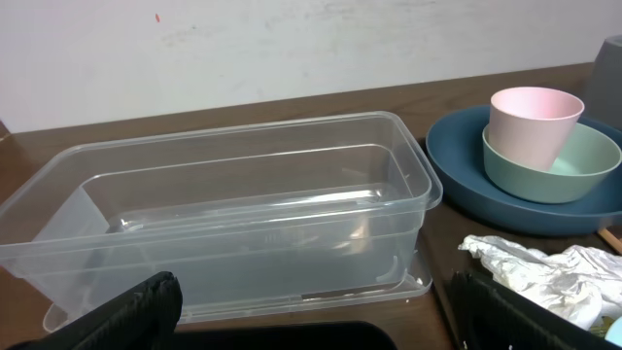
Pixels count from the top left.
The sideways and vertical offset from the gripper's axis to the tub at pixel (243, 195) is 3.2 inches left and 4.4 inches down.
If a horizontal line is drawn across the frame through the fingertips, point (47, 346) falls below it.
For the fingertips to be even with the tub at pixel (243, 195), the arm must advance 9.9 inches.
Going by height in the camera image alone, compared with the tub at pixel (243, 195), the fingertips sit lower.
